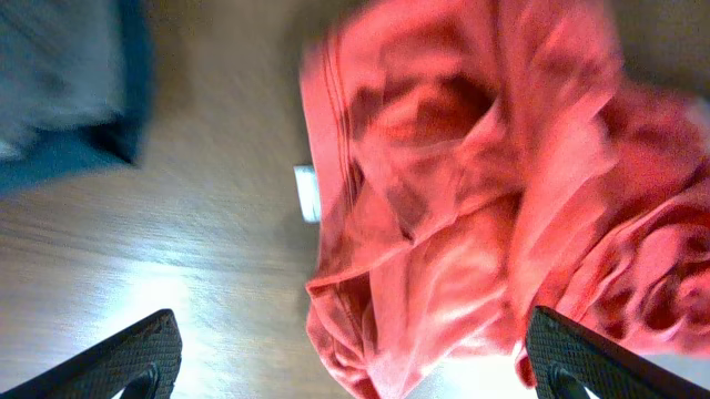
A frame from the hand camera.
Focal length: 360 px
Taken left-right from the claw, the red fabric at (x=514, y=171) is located eighty-eight millimetres right.
